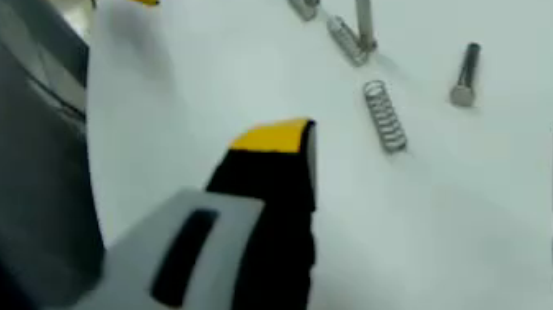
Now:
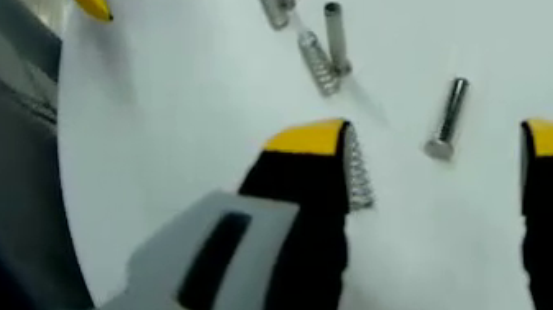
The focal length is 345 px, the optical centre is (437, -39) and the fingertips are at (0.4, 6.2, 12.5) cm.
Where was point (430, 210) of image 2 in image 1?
[458, 148]
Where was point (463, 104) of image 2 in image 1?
[478, 62]
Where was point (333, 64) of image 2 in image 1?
[362, 41]
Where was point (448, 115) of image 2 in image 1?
[467, 68]
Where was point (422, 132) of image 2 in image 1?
[444, 87]
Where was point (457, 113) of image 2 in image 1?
[474, 68]
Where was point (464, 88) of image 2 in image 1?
[477, 50]
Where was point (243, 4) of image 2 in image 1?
[271, 3]
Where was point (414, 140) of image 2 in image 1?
[438, 94]
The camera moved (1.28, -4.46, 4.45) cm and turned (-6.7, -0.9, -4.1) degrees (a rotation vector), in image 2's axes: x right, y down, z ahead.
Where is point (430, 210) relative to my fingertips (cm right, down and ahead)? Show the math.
Match in image 1: (458, 148)
Lens distortion: too large to triangulate
Depth ≈ 15.2 cm
Right of the camera ≈ -0.4 cm
Down from the camera ≈ 13.6 cm
From the fingertips = (right, down, depth) − fingertips = (-0.4, 13.6, 15.2) − (0.4, 6.2, 12.5) = (-0.8, 7.4, 2.7) cm
Is that point where the fingertips would close? no
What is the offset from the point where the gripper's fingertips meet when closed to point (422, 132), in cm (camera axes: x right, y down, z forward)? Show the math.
Match in image 1: (444, 87)
Lens distortion: too large to triangulate
Depth ≈ 19.7 cm
Right of the camera ≈ -0.9 cm
Down from the camera ≈ 10.7 cm
From the fingertips = (right, down, depth) − fingertips = (-0.9, 10.7, 19.7) − (0.4, 6.2, 12.5) = (-1.3, 4.5, 7.2) cm
Is that point where the fingertips would close? no
